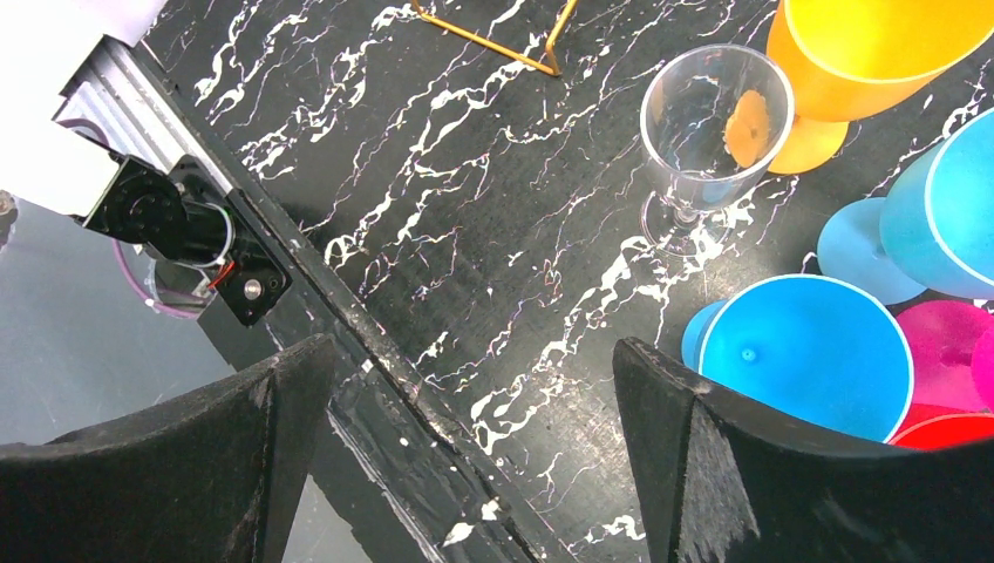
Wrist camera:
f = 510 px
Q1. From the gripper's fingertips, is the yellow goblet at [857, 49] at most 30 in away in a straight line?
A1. Yes

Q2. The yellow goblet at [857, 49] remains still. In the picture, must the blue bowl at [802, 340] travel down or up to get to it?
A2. Up

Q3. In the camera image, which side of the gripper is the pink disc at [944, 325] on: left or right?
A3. Right

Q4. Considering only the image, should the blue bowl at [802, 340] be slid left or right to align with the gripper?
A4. Left

